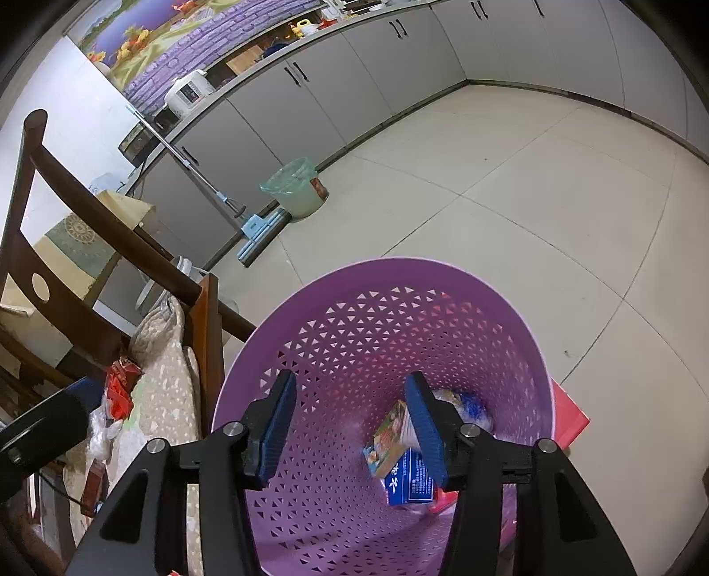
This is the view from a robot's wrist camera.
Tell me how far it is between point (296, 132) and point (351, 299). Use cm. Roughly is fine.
144
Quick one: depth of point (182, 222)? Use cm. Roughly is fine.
128
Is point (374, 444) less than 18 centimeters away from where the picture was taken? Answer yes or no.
No.
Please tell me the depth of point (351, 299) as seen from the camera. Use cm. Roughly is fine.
22
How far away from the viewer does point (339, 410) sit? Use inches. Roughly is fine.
11
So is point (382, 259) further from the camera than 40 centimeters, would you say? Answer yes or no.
No.
